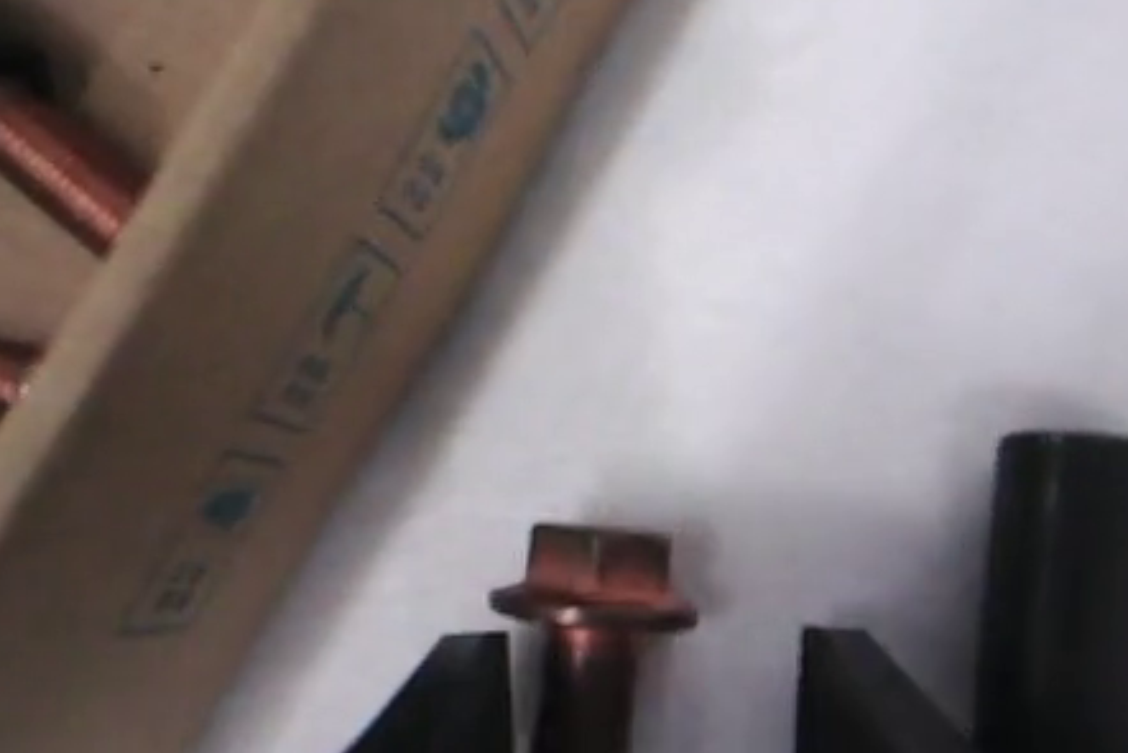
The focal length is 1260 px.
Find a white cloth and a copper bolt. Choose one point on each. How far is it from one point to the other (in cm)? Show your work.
White cloth: at (971, 139), depth ≈ 14.6 cm
Copper bolt: at (67, 172), depth ≈ 14.4 cm
Difference in the image plane ≈ 10.3 cm
Depth difference = 14.6 − 14.4 = 0.2 cm
Distance = √(difference in the image plane² + depth difference²) = √(10.3² + 0.2²) = 10.3 cm
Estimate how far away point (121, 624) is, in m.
0.11
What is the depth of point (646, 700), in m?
0.14
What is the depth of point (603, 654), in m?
0.12
